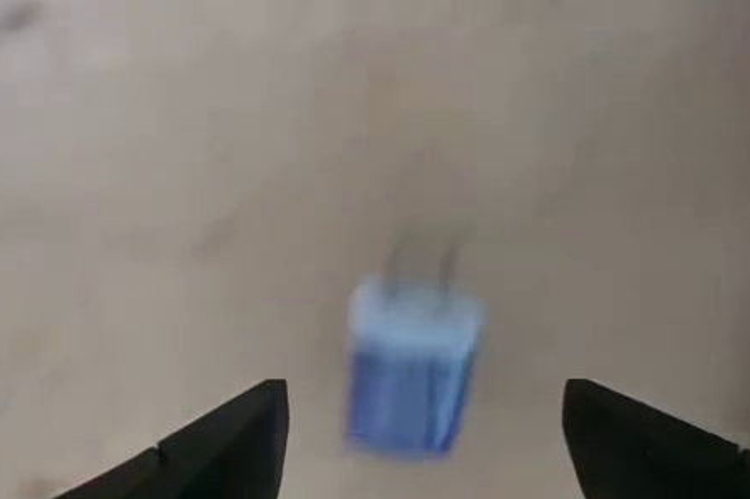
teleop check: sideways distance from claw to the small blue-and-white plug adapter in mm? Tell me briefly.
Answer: 1 millimeter to the left, more or less.
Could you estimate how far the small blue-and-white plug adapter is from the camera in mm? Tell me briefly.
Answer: 124 millimeters, roughly.
